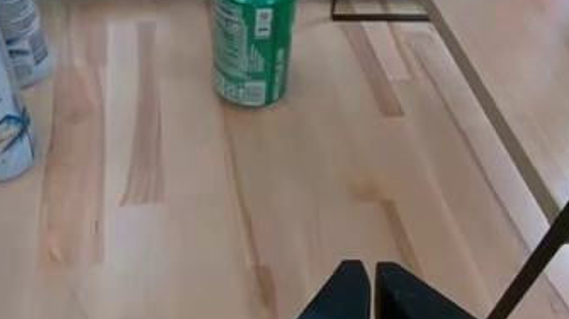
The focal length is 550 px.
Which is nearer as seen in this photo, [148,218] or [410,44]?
[148,218]

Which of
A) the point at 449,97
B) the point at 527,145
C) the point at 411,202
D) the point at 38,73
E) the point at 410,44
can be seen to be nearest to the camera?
the point at 527,145

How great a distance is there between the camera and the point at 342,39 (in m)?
0.593

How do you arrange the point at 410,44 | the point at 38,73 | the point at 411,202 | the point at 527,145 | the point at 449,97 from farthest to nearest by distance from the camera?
the point at 410,44, the point at 449,97, the point at 38,73, the point at 411,202, the point at 527,145

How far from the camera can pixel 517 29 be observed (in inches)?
14.23

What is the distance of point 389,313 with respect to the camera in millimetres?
86

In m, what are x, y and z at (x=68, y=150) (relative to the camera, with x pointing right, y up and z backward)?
(-0.168, 0.006, -0.448)

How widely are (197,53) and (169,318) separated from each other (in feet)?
0.930

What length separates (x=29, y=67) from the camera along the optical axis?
483 millimetres

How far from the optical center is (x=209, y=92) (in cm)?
51.2

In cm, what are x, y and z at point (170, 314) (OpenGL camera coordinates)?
(-7.2, -10.0, -35.6)

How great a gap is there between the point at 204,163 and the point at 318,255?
12.2 cm

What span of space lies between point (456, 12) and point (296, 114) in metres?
0.178

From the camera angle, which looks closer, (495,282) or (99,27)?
(495,282)

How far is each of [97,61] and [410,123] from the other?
0.963 feet

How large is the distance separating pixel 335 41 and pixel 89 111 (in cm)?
25.7

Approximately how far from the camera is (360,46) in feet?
1.924

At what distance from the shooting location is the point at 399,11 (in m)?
0.644

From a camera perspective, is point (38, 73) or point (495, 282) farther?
point (38, 73)

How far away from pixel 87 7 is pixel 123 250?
0.310 m

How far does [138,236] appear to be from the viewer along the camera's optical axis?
396mm

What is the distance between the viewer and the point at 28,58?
1.564 ft

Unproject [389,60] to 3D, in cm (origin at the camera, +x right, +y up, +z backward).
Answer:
(11.1, 10.3, -57.4)
